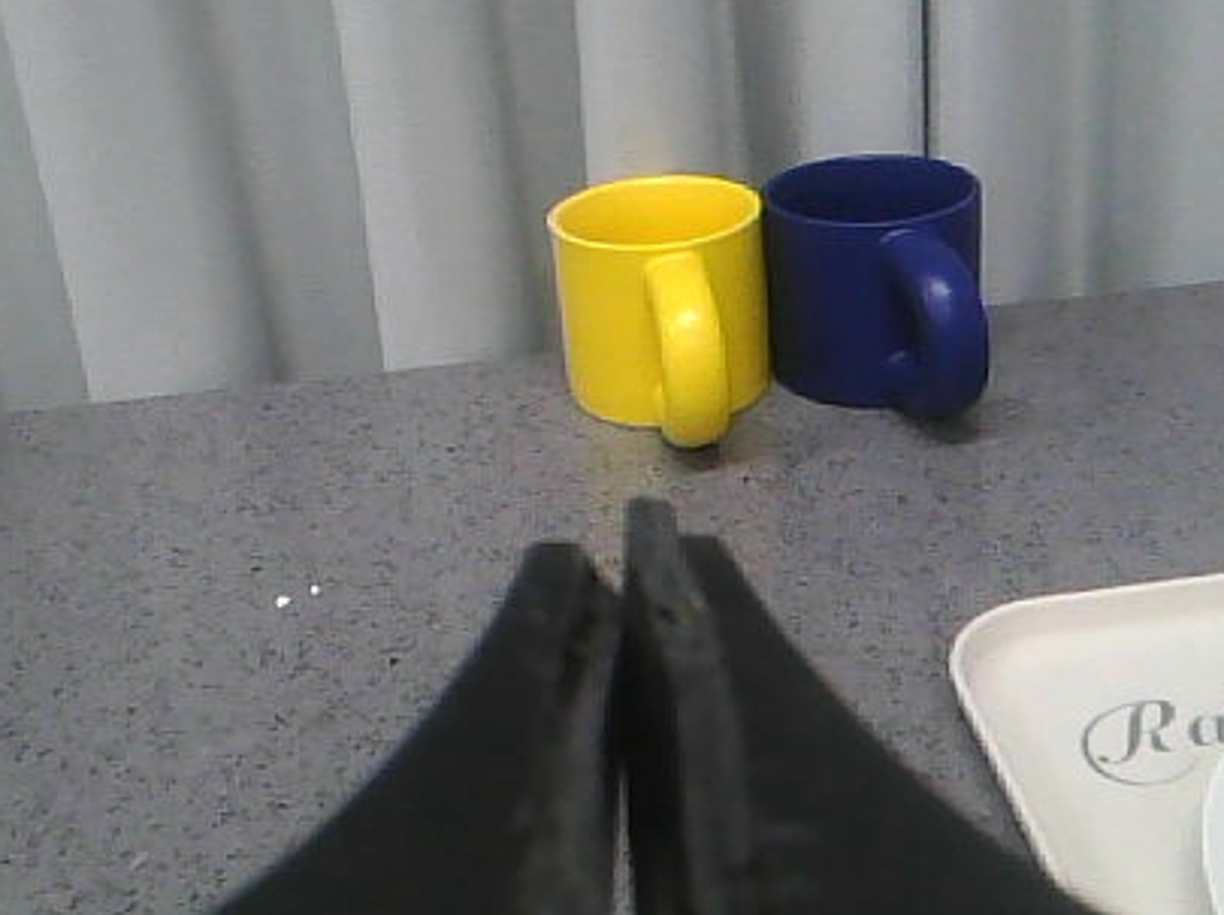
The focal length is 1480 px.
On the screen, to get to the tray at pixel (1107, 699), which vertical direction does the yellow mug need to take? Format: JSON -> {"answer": "down"}
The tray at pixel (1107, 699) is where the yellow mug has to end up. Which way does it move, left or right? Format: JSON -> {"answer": "right"}
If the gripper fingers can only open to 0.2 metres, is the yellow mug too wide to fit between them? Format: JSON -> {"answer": false}
